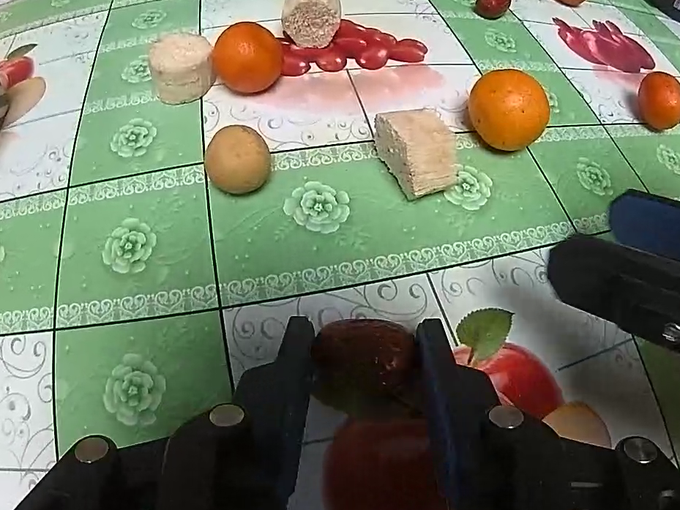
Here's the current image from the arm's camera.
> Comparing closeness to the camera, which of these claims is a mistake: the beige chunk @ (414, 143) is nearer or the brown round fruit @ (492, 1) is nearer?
The brown round fruit is nearer
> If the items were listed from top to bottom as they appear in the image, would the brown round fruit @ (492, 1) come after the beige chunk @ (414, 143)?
No
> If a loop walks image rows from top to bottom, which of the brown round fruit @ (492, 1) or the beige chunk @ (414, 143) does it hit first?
The brown round fruit
